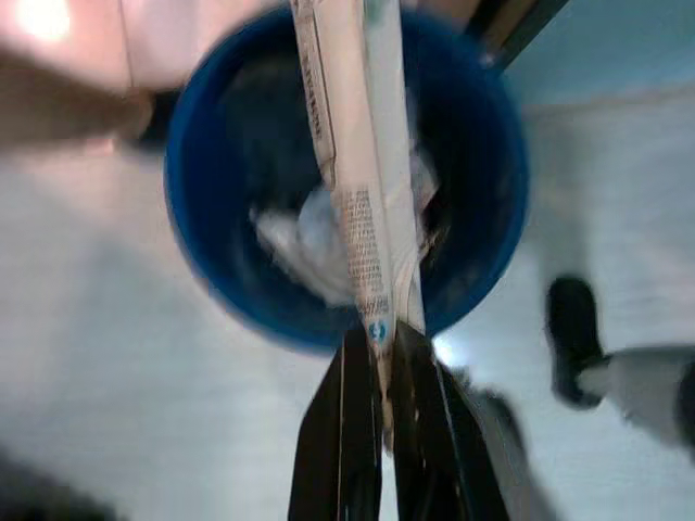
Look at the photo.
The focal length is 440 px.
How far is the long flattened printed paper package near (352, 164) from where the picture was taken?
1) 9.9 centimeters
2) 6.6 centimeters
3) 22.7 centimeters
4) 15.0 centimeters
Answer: 1
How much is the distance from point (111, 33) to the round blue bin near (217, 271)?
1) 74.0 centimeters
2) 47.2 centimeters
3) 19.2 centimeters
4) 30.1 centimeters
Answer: 2
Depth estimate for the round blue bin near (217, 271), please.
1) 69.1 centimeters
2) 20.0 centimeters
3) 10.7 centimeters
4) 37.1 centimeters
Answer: 4
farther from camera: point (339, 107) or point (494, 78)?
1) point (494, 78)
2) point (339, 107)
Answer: 1
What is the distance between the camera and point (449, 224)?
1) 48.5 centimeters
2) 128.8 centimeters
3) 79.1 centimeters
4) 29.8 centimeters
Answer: 1
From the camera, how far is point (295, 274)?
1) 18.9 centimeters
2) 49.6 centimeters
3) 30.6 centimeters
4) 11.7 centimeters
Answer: 2
